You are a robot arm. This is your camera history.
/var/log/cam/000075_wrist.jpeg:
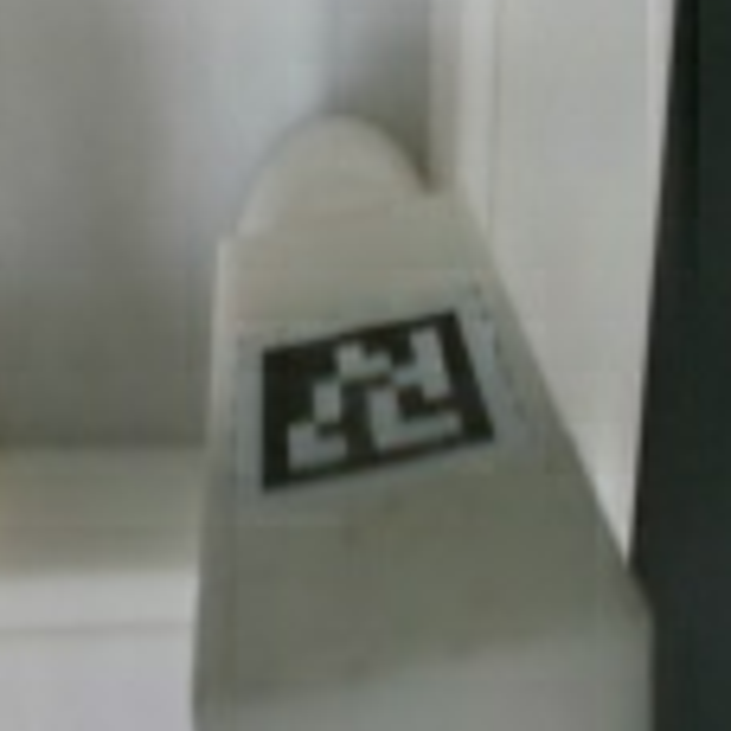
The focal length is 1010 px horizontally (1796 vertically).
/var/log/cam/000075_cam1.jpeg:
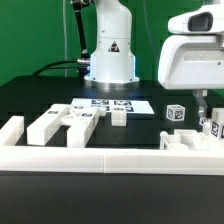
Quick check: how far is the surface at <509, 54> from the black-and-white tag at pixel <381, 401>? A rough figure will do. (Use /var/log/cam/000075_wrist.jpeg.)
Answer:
39 millimeters
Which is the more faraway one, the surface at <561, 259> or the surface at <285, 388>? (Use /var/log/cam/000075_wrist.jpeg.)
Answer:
The surface at <561, 259>
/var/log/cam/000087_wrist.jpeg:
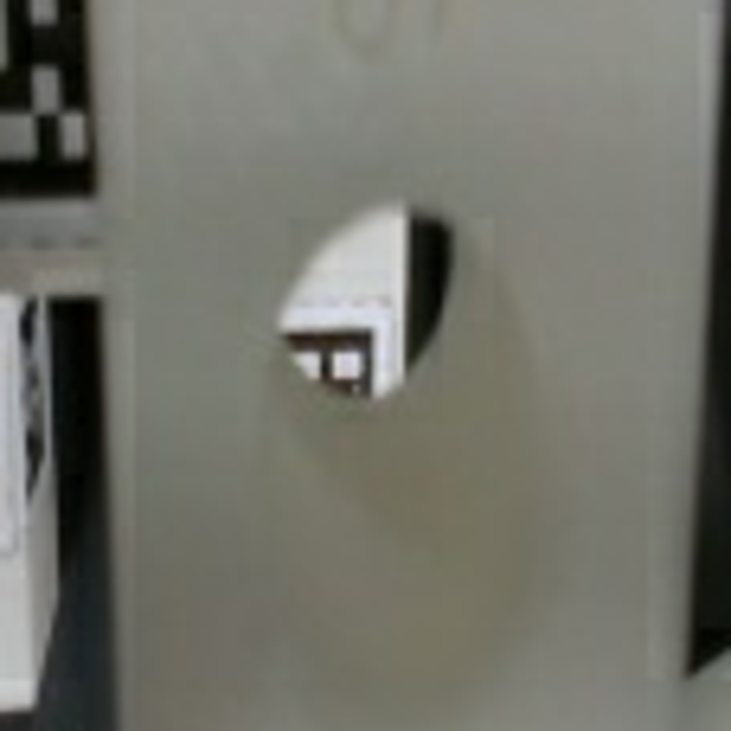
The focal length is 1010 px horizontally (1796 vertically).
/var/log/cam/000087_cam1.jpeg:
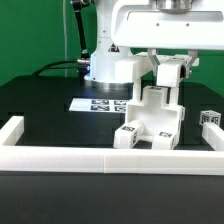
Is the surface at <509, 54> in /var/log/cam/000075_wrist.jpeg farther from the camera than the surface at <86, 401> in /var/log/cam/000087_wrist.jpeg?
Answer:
No
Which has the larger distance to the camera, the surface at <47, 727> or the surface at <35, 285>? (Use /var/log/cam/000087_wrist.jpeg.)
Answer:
The surface at <47, 727>
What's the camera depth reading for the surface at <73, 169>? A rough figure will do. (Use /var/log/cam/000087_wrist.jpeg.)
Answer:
102 millimeters
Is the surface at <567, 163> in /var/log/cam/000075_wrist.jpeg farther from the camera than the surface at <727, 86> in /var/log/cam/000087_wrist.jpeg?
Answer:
No
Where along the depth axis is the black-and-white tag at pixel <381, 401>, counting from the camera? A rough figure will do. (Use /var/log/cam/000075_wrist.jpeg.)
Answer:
94 millimeters
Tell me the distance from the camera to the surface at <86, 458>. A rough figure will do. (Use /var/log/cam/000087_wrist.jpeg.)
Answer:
208 millimeters
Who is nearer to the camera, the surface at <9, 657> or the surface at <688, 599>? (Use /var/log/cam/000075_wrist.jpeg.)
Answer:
The surface at <9, 657>
